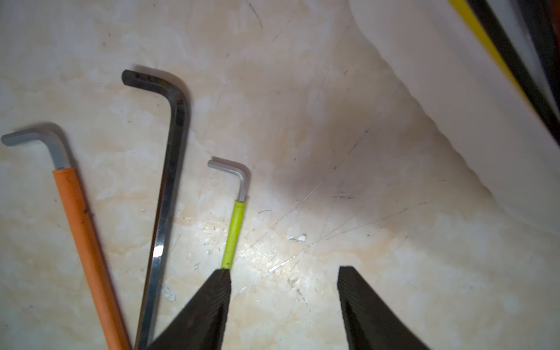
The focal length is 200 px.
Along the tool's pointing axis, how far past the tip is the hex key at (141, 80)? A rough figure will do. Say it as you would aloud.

three inches

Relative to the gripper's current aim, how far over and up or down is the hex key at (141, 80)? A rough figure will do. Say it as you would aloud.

left: four inches, then up: three inches

